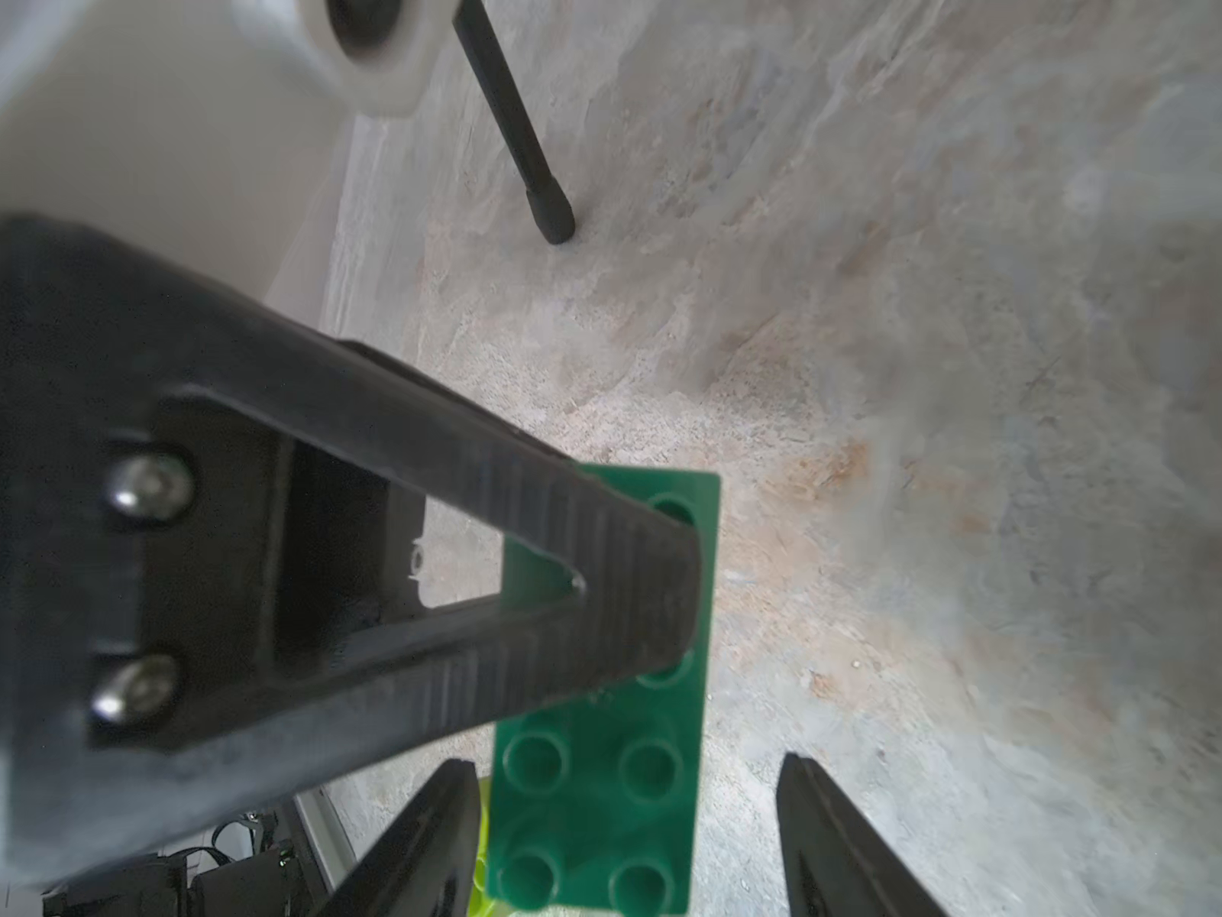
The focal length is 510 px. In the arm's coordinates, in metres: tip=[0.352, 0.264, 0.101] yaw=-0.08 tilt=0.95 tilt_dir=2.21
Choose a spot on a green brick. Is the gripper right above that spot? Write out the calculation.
Green brick: pixel (588, 854)
Where the gripper would land: (627, 778)
Gap right in the picture ≈ 0.004 m
Gap up in the picture ≈ -0.007 m
Picture right, in the arm's axes = (cos(yaw), sin(yaw)) = (cos(-0.08), sin(-0.08)) = (0.997, -0.080)
Picture up, in the arm's axes = (-sin(yaw), cos(yaw)) = (0.080, 0.997)
Move = gap right * picture right + gap up * picture up = 0.004 * (0.997, -0.080) + (-0.007) * (0.080, 0.997) = (0.003, -0.007) m
New position = tip + move = (0.352, 0.264) + (0.003, -0.007) = (0.355, 0.257) m
Length of the move = sqrt(0.003^2 + (-0.007)^2) = 0.008 m
Lined up (within 0.02 m)? 0.008 < 0.02, so yes
